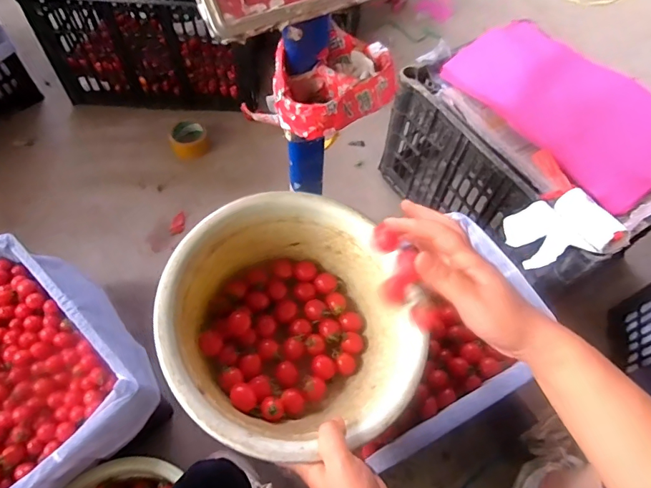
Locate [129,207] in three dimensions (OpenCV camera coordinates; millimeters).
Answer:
(-413, -76, 933)

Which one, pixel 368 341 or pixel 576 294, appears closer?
pixel 368 341

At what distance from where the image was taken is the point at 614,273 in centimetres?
89.9

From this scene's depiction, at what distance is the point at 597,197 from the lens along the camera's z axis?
2.283ft

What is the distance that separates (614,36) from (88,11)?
4.689ft

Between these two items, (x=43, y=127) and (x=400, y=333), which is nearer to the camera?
(x=400, y=333)

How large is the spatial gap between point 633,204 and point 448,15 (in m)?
0.897

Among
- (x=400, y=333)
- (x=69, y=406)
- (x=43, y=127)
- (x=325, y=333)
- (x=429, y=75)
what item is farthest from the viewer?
(x=43, y=127)

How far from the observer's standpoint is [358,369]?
505 millimetres

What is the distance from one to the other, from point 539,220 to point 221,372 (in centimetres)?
49.9

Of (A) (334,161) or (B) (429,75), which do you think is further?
(A) (334,161)

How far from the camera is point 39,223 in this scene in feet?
3.191

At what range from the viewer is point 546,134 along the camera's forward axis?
0.727 metres

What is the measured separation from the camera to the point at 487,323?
325 millimetres

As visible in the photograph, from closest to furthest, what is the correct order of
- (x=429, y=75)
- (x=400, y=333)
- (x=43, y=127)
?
1. (x=400, y=333)
2. (x=429, y=75)
3. (x=43, y=127)

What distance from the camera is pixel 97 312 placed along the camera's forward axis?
68.6 centimetres

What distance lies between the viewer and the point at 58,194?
1013mm

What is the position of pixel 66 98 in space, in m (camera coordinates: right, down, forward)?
(-0.637, -0.359, 1.090)

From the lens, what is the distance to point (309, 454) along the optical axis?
37.2 cm

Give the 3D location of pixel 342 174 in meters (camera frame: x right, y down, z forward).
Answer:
(0.042, -0.171, 1.097)

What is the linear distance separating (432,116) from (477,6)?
2.439 ft

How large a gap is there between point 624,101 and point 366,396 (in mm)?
632

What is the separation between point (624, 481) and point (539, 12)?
144.8 centimetres
